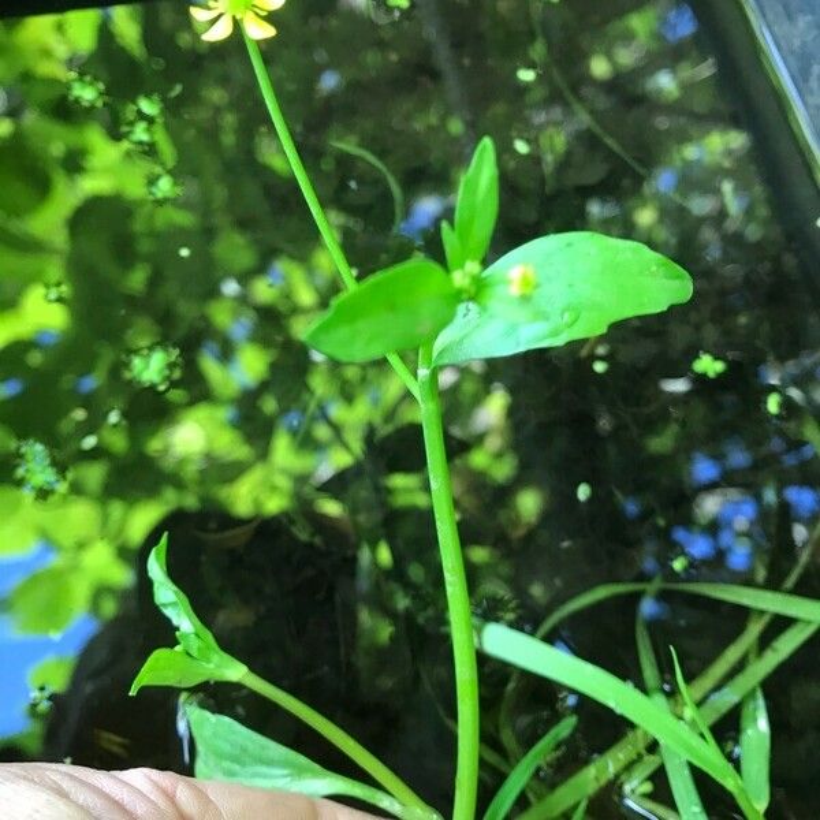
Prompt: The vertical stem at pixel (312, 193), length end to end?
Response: It's about 0.043 meters long.

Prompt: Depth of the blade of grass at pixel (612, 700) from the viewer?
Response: 0.171 meters.

